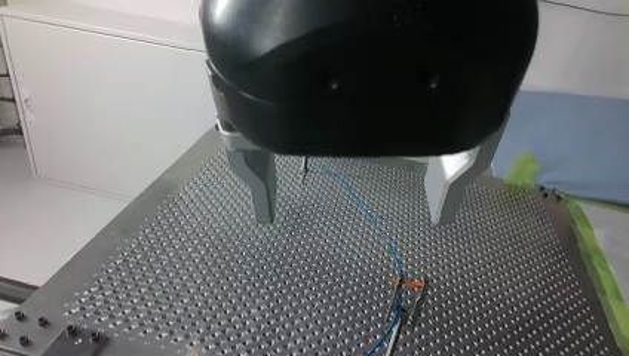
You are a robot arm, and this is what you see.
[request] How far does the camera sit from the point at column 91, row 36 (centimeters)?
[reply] Roughly 157.8 cm
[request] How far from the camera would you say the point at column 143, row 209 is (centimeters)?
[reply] Roughly 76.3 cm
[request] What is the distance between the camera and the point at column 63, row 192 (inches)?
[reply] Roughly 76.4 in
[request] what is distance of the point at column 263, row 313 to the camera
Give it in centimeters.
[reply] Roughly 60.4 cm
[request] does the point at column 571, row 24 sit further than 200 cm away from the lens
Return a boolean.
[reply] False
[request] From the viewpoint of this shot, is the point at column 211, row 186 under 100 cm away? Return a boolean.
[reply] True
